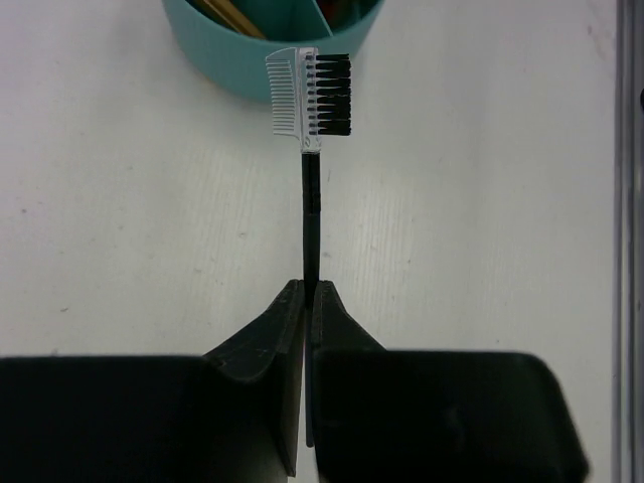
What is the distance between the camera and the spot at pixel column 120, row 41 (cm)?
about 28.8 cm
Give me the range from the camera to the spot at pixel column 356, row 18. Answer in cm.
about 29.0 cm
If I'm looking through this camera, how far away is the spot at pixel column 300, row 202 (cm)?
about 30.2 cm
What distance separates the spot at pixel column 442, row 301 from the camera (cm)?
about 31.6 cm
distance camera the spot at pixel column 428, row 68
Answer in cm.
about 33.8 cm
